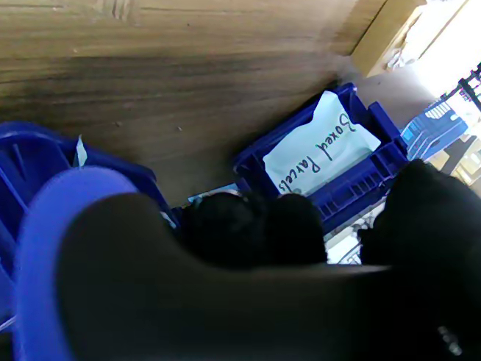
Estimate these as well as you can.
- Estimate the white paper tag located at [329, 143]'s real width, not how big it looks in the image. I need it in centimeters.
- Roughly 8.1 centimeters.
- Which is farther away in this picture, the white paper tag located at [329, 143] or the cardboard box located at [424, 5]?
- The white paper tag.
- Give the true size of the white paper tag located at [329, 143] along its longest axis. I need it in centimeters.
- Roughly 12.4 centimeters.
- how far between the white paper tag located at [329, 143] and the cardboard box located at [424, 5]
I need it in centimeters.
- Roughly 18.1 centimeters.
